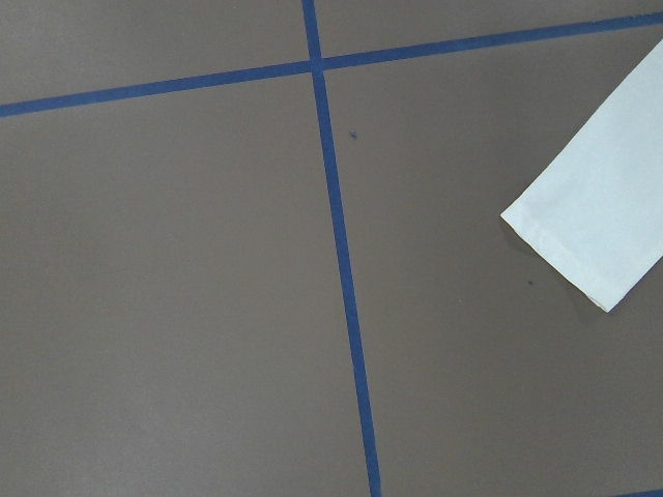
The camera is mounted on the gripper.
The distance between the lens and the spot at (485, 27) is 39.8 cm.
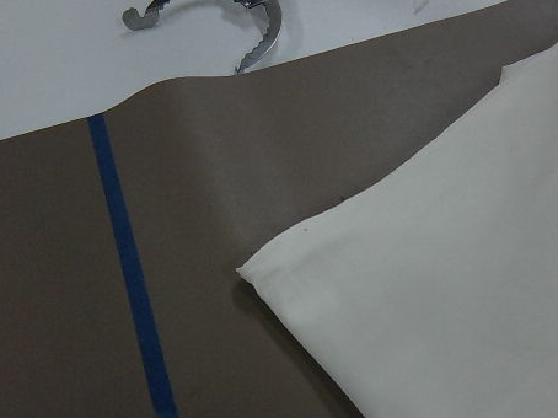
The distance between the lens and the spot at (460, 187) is 32.0 cm.
